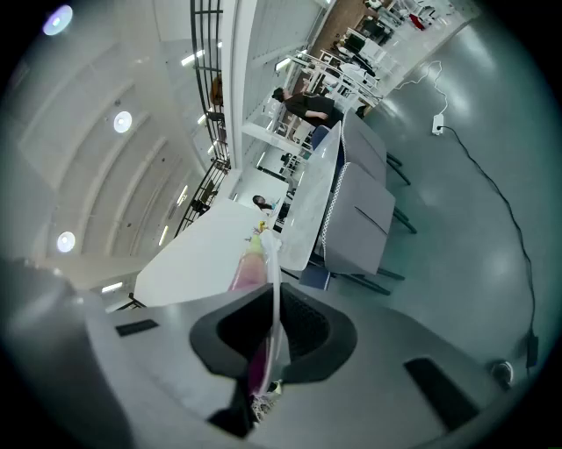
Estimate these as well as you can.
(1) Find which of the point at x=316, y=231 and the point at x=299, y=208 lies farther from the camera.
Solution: the point at x=299, y=208
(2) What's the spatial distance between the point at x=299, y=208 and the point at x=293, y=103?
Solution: roughly 184 centimeters
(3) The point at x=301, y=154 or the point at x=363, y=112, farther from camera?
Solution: the point at x=301, y=154
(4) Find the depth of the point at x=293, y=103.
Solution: roughly 165 centimeters
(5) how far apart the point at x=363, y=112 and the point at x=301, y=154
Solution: roughly 176 centimeters
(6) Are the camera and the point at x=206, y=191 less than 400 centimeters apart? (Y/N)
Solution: N
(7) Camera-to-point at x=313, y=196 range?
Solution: roughly 80 centimeters
